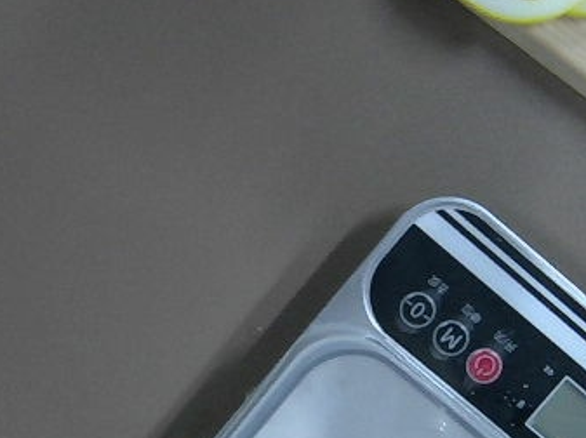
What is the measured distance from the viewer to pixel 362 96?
0.915 feet

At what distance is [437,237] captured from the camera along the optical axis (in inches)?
10.27

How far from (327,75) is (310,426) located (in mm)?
117

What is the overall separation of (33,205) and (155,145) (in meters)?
0.046

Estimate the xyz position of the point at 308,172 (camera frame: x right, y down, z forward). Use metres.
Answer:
(0.005, -0.015, 0.278)

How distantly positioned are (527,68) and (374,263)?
8.8cm

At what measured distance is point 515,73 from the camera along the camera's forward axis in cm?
28.1

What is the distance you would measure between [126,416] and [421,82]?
0.154 metres

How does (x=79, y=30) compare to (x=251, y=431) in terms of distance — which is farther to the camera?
(x=79, y=30)

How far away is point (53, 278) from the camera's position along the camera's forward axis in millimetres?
276

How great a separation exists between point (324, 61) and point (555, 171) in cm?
8.8

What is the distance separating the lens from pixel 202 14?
276mm

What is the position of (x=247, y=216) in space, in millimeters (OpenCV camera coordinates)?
(-15, -1, 278)

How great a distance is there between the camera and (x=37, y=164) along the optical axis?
0.276m

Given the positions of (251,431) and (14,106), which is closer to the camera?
(251,431)

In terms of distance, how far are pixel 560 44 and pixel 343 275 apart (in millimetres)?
103

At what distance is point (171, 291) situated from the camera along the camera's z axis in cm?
27.8

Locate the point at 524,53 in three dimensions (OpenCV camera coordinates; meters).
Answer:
(0.078, -0.056, 0.281)

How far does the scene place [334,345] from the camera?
0.796 feet

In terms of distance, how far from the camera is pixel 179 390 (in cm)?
27.8

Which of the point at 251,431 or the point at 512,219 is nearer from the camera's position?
the point at 251,431
